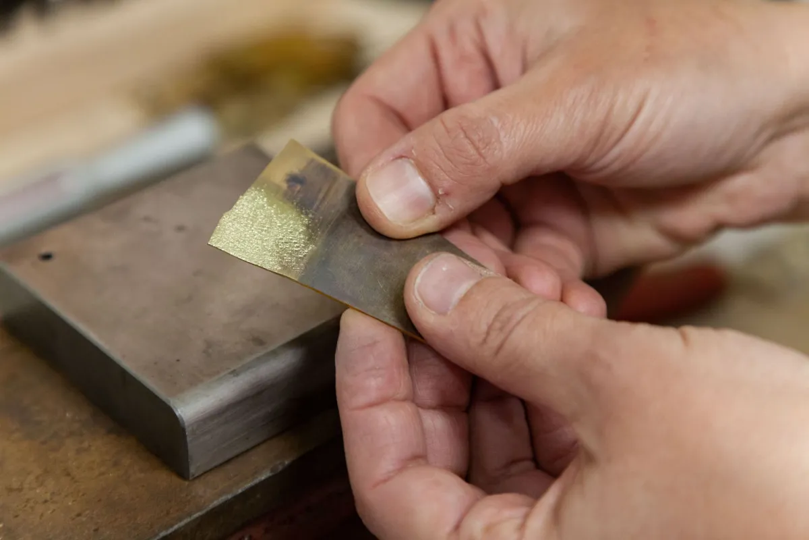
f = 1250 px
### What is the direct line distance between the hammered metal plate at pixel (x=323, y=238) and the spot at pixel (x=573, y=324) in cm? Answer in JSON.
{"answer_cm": 6.8}

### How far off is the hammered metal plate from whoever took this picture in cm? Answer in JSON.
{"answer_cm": 29.6}

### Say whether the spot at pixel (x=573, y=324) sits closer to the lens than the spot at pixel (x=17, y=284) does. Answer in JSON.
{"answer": true}

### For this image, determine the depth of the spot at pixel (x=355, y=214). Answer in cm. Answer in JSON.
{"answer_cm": 30.5}

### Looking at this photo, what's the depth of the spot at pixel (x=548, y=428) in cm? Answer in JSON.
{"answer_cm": 31.1}

